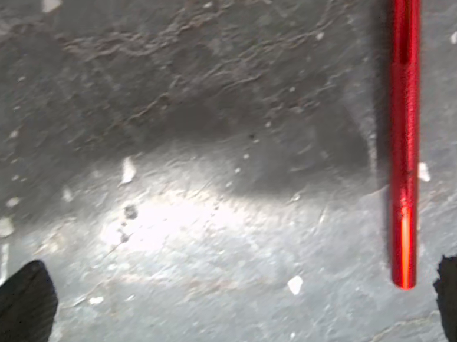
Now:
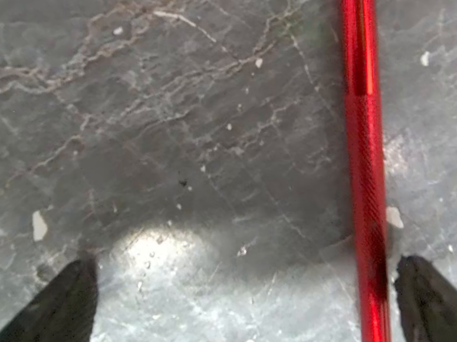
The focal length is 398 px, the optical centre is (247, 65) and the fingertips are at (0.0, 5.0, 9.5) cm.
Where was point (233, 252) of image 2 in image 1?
[288, 197]
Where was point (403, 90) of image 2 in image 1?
[435, 64]
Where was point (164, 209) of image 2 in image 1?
[234, 158]
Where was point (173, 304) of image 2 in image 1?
[235, 241]
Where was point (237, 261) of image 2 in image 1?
[290, 206]
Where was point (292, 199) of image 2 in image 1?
[339, 153]
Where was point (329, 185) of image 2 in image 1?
[371, 142]
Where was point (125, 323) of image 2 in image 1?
[193, 258]
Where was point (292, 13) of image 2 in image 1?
out of view
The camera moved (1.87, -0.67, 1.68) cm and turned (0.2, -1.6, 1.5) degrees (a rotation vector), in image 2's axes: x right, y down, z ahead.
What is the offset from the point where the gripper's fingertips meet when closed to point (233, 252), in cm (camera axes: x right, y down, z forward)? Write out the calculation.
In image 1: (288, 197)
Lens distortion: small
Without the rotation = (288, 197) rotated by (-0.2, 1.6, -1.5) degrees = (303, 198)
Parallax in x = 303 - 233 = 70 px
Pixels from centre = 303 - 247 = 56 px
Depth = (focal length * move right - pixels from centre * move ahead) / parallax = (398 * 1.87 - 56 * 1.68) / 70 = (744.26 - 94.08) / 70 = 650.18 / 70 = 9.3 cm
Right of the camera: about -0.3 cm
Down from the camera: about 4.1 cm
Offset = (right, down, depth) - fingertips = (-0.3, 4.1, 9.3) - (0.0, 5.0, 9.5) = (-0.3, -0.9, -0.2) cm
Would closing now pinch that exact spot? yes
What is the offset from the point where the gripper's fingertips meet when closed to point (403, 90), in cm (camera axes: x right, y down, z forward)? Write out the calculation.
In image 1: (435, 64)
Lens distortion: small
Without the rotation = (435, 64) rotated by (-0.2, 1.6, -1.5) degrees = (449, 60)
Parallax in x = 449 - 403 = 46 px
Pixels from centre = 449 - 247 = 202 px
Depth = (focal length * move right - pixels from centre * move ahead) / parallax = (398 * 1.87 - 202 * 1.68) / 46 = (744.26 - 339.36) / 46 = 404.9 / 46 = 8.8 cm
Right of the camera = (x - centre x) * depth / focal length = (403 - 247) * 8.8 / 398 = 3.4 cm
Down from the camera = (y - centre y) * depth / focal length = (90 - 65) * 8.8 / 398 = 0.6 cm
Offset = (right, down, depth) - fingertips = (3.4, 0.6, 8.8) - (0.0, 5.0, 9.5) = (3.4, -4.4, -0.7) cm
Would closing now pinch that exact spot? no
